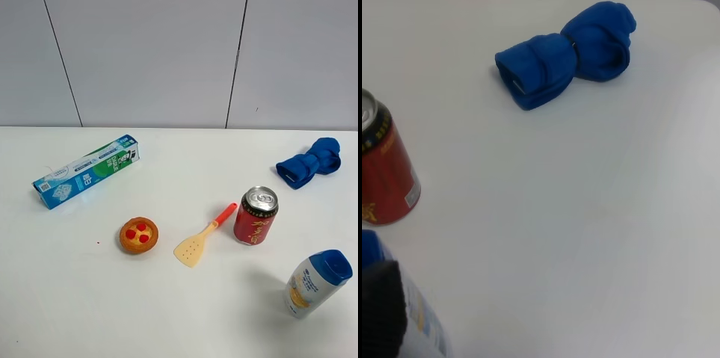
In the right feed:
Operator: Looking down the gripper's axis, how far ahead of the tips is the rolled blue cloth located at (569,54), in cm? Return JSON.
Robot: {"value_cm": 40.6}
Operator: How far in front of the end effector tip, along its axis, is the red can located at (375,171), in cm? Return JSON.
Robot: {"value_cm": 22.9}
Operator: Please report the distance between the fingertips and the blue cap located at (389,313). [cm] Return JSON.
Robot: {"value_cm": 5.2}
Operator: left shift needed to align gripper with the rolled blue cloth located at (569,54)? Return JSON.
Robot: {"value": true}
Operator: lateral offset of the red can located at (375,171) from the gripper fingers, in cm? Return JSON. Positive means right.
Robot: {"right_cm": -16.3}
